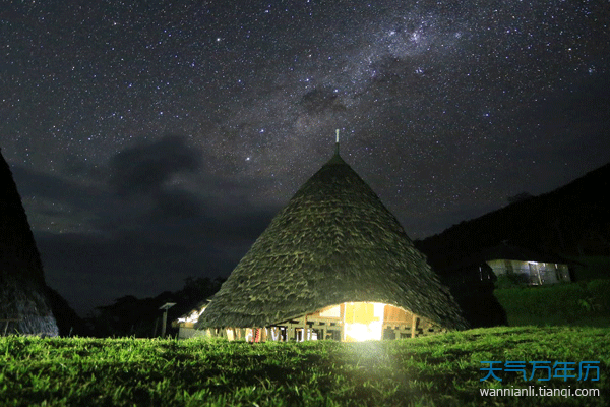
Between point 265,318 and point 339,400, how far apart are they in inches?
275

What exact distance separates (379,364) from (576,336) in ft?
16.7

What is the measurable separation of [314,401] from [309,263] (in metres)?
7.78

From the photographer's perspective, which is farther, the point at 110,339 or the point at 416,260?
the point at 416,260

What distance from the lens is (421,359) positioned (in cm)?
575

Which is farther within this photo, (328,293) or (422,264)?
(422,264)

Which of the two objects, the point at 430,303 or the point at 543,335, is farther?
the point at 430,303

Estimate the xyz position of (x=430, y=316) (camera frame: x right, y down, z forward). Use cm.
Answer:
(349, 315, 1066)

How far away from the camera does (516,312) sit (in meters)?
23.0

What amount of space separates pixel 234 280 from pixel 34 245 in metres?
8.45

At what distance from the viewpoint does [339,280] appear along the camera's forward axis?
10.5 meters

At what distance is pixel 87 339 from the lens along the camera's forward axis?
668 centimetres

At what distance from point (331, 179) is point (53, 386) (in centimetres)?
1210

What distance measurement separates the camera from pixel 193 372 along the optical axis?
4.35 m

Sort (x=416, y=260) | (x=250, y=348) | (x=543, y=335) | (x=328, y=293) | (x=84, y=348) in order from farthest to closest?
(x=416, y=260)
(x=328, y=293)
(x=543, y=335)
(x=250, y=348)
(x=84, y=348)

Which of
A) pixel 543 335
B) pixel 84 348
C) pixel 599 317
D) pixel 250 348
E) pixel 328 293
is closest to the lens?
pixel 84 348

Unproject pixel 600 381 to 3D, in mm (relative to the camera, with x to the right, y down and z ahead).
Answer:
(3269, 1964, 4238)

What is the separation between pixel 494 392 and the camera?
3887mm

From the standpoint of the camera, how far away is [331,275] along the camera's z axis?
1066 centimetres

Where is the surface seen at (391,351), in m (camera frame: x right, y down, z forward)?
(1.46, 2.48, 6.43)

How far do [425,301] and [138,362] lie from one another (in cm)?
854

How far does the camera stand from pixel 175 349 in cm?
587

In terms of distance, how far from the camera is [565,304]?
816 inches
